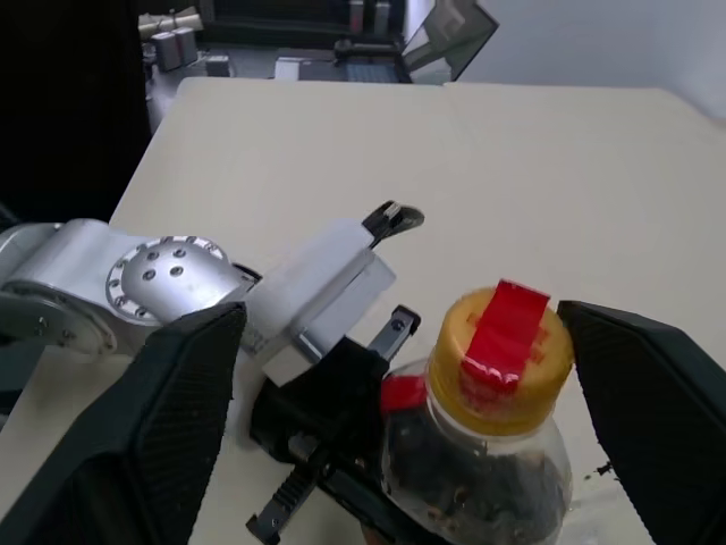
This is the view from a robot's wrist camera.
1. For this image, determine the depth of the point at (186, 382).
0.071 m.
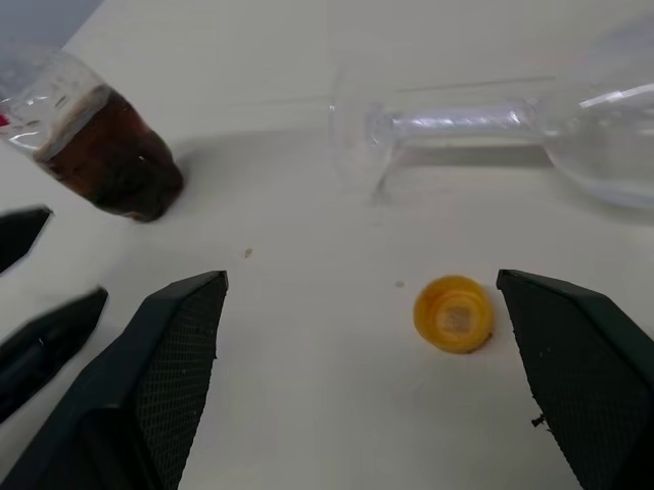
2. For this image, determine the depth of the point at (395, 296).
0.196 m.
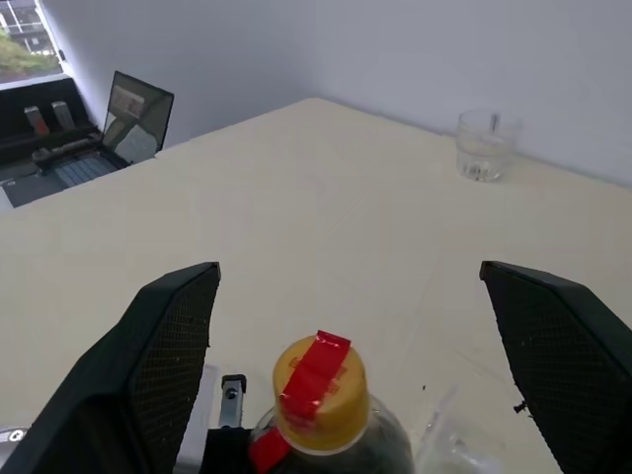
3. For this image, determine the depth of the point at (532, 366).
0.081 m.
